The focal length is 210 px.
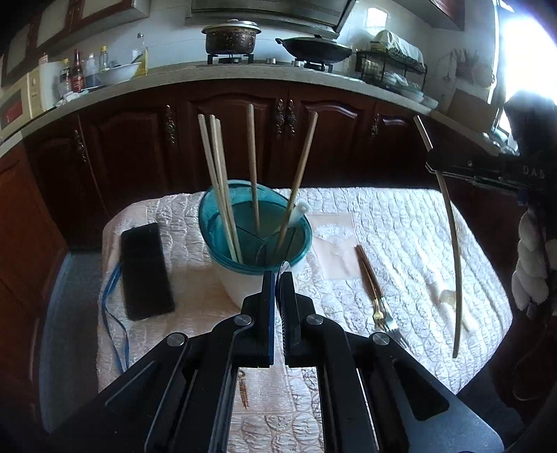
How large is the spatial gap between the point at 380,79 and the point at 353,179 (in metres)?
0.711

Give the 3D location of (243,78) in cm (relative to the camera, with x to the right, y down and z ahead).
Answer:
(-10.6, -49.8, 58.5)

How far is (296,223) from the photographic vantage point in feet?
0.827

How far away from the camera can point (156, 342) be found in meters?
0.218

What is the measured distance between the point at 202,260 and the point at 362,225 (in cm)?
30.9

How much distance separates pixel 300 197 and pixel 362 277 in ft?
0.604

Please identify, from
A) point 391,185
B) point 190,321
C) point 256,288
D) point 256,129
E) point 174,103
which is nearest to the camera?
point 256,288

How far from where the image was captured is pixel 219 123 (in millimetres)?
221

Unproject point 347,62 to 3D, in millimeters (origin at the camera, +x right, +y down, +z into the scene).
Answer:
(475, -1090, 1044)

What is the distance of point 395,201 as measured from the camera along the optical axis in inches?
17.52

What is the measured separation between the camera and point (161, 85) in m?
0.515

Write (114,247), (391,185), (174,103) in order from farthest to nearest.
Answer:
1. (391,185)
2. (174,103)
3. (114,247)

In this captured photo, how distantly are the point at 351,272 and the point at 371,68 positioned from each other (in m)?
1.388

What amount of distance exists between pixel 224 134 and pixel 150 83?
1.115 feet

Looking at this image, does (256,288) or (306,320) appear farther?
(256,288)

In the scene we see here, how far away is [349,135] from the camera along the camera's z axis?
0.835m

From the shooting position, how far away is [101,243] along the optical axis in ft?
2.791

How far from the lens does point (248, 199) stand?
270 mm

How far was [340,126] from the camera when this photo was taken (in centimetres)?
79.7

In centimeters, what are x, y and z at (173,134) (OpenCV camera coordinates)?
(-36.4, -33.5, 65.4)

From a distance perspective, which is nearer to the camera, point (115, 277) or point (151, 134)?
point (115, 277)

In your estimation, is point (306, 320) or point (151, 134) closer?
point (306, 320)

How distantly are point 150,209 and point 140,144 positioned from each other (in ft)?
1.578
